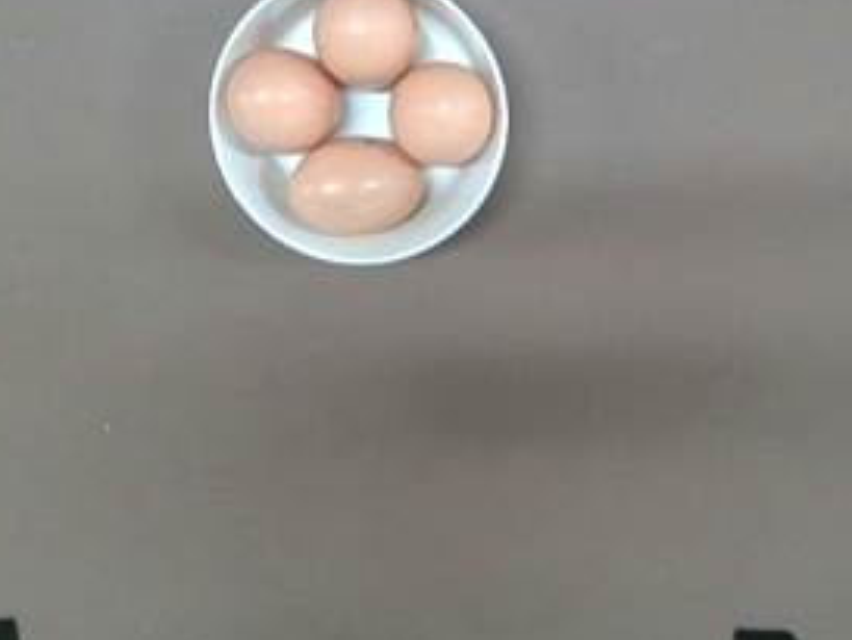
depth reading for the bowl at (282, 20) (inches) = 20
the egg at (357, 185) width (real) (inches) = 2
estimated depth of the egg at (357, 185) (inches) = 19
true distance the egg at (357, 185) to the bowl at (282, 20) (inches) = 3
